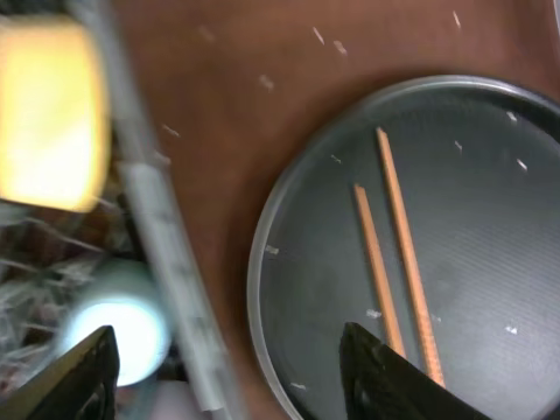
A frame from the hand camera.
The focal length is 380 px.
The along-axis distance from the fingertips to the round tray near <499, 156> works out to 0.27 m.
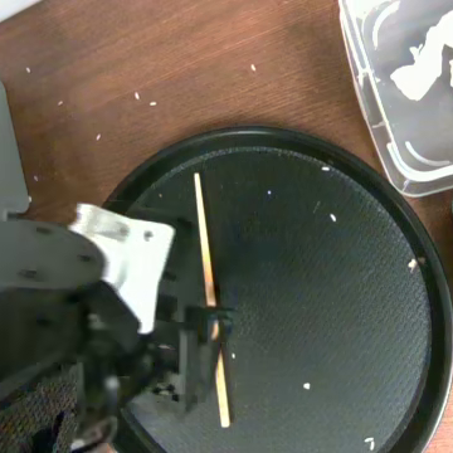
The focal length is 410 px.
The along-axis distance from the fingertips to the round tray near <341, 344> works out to 0.21 m.
